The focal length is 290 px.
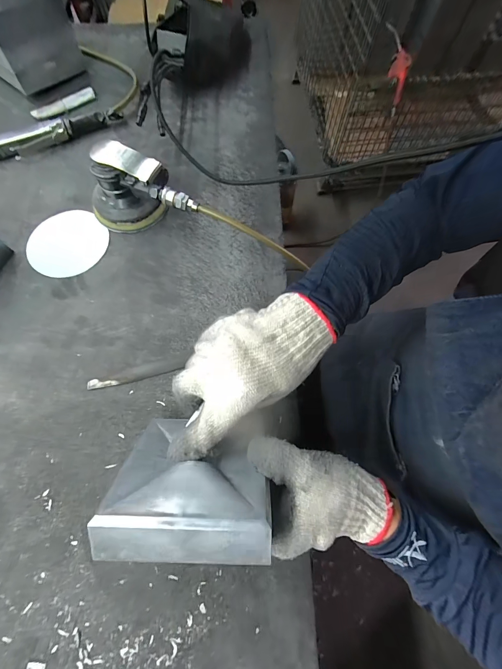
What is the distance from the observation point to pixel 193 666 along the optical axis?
27.4cm

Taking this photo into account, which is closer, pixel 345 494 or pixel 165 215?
pixel 345 494

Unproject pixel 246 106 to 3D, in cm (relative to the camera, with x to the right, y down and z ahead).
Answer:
(-0.9, -42.2, 54.2)

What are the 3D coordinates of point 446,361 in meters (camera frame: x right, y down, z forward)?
(0.171, 0.023, 0.256)

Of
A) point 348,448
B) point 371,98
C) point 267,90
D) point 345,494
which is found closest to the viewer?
point 345,494

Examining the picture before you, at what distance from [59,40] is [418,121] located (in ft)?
4.015

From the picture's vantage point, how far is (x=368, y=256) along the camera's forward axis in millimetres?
305

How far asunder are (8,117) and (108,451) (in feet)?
2.126

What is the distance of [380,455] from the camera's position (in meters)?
0.401

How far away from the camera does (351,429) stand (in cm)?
43.2

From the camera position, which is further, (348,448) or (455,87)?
(455,87)

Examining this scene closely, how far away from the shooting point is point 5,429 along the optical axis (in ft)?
1.133

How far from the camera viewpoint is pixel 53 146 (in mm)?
495

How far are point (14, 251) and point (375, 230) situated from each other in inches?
19.59

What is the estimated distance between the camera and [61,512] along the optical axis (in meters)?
0.318

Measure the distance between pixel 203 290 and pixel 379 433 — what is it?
1.033 feet

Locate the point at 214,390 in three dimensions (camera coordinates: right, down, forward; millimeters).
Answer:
(-30, 47, 247)

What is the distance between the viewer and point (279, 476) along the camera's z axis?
245mm

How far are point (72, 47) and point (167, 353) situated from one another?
652mm

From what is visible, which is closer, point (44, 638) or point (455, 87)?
point (44, 638)

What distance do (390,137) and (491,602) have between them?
1.428 metres

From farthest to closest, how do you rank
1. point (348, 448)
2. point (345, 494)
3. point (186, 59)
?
point (186, 59)
point (348, 448)
point (345, 494)

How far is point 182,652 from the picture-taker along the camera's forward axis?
27.8 centimetres
